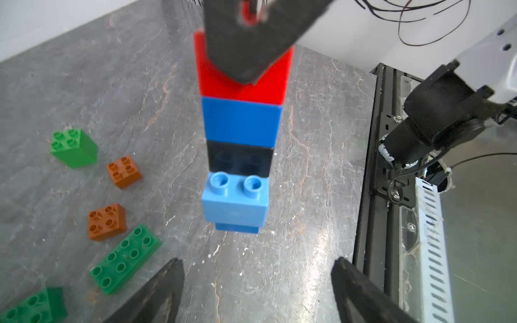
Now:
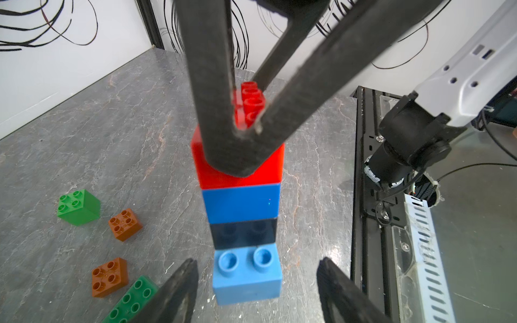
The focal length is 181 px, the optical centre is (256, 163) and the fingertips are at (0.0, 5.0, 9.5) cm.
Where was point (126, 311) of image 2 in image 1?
[125, 256]
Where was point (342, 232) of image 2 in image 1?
[350, 206]
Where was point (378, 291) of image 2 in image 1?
[380, 265]
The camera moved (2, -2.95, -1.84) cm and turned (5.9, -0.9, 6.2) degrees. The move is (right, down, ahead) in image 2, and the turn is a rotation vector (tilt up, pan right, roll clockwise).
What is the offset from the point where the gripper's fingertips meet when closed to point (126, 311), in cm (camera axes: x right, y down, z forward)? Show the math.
In image 1: (125, 256)
Lens distortion: small, but non-square pixels can throw off triangulation
Depth ≈ 21.2 cm
Right of the camera ≈ -15.2 cm
Down from the camera ≈ 16.3 cm
Offset = (right, down, depth) − fingertips = (-15.2, 16.3, 21.2) − (0.0, 5.0, 9.5) = (-15.2, 11.3, 11.7) cm
Between the fingers? no
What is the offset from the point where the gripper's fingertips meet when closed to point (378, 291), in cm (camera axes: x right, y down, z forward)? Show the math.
In image 1: (380, 265)
Lens distortion: small
With the camera's turn undone = (380, 265) rotated by (-5.9, 0.9, -6.2) degrees = (404, 277)
Disparity in x = 404 − 378 = 26 px
Pixels from centre = 404 − 256 = 148 px
Depth = (focal length × move right − pixels from centre × move ahead) / disparity = (181 × 2 − 148 × (-1.84)) / 26 = (362 − (-272.32)) / 26 = 634.32 / 26 = 24.4 cm
Right of the camera ≈ 16.6 cm
Down from the camera ≈ 16.2 cm
Offset = (right, down, depth) − fingertips = (16.6, 16.2, 24.4) − (0.0, 5.0, 9.5) = (16.6, 11.2, 14.9) cm
Between the fingers? no
